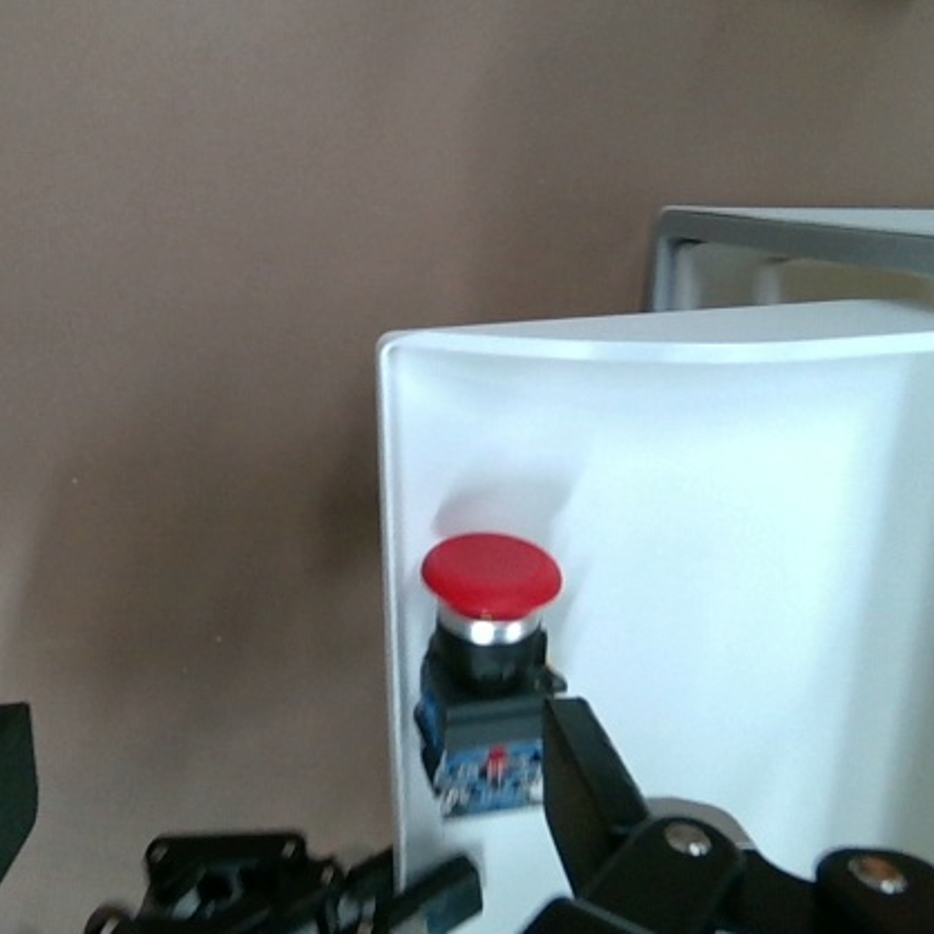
In the left-right direction, the red-capped button is displaced from the claw by 5.1 cm to the right.
The red-capped button lies at roughly 22.7 cm from the camera.
